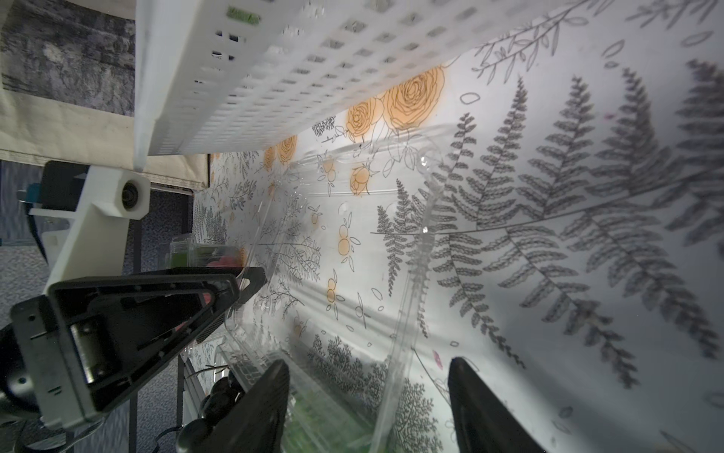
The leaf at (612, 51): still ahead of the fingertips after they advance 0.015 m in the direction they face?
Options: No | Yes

Yes

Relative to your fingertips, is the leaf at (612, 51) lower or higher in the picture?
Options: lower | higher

higher

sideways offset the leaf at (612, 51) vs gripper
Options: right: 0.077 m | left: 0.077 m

right: 0.077 m

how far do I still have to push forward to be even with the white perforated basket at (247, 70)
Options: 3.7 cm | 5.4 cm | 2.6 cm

5.4 cm

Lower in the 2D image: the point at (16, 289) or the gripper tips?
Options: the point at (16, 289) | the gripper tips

the gripper tips

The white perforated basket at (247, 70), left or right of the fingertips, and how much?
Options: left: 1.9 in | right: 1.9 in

left: 1.9 in

